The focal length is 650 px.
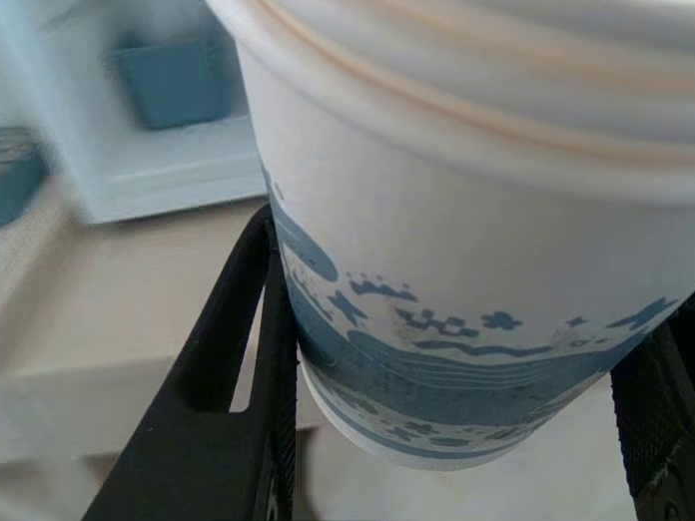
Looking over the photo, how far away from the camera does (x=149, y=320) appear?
1.523 feet

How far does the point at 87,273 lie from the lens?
522 millimetres

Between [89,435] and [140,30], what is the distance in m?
0.330

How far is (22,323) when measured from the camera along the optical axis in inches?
18.75

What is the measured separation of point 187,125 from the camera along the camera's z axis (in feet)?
1.868

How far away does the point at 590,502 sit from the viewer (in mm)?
659

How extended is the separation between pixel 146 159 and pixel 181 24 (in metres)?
0.114

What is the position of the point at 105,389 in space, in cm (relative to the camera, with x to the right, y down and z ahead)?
(-16.4, 8.8, 45.8)

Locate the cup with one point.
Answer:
[490, 217]

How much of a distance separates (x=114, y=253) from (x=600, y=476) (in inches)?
19.99

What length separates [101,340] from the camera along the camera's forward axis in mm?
458

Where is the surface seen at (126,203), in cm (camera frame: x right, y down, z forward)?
(-17.7, -4.7, 54.0)

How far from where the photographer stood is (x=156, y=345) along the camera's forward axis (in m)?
0.444

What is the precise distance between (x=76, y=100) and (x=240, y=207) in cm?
14.7

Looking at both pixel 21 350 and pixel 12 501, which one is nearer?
pixel 21 350

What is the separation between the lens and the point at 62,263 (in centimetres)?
53.1
